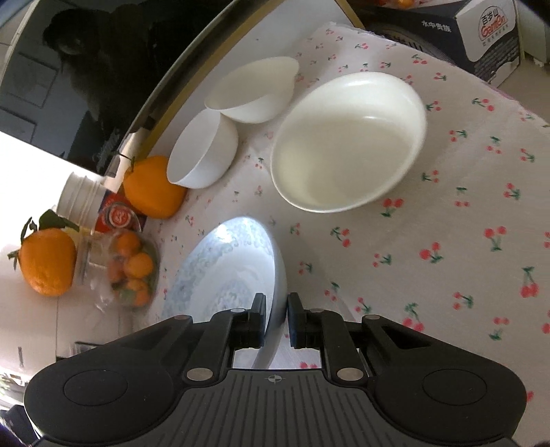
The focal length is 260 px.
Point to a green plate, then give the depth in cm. Green plate not visible
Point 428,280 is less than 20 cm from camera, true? Yep
